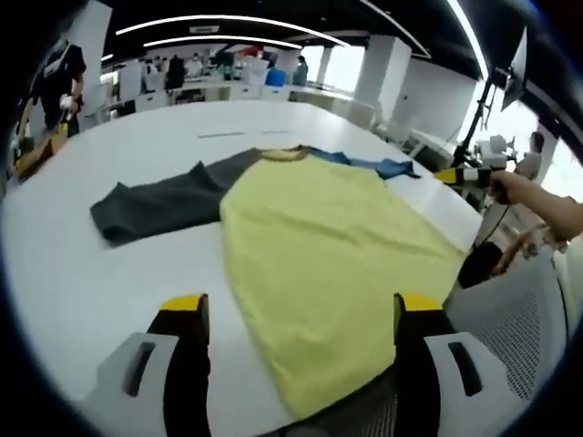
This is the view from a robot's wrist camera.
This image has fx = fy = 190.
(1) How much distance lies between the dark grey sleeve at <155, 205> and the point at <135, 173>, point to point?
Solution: Close to 6 inches.
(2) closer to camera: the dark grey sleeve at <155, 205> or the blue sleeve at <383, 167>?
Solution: the dark grey sleeve
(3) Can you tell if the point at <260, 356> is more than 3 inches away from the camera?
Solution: yep
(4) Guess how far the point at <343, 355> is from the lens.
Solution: Maybe 5 inches.
